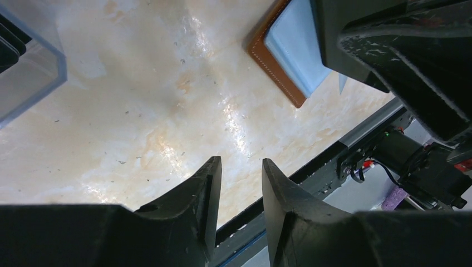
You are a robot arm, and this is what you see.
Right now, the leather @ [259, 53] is 0.08 m from the gripper tips.
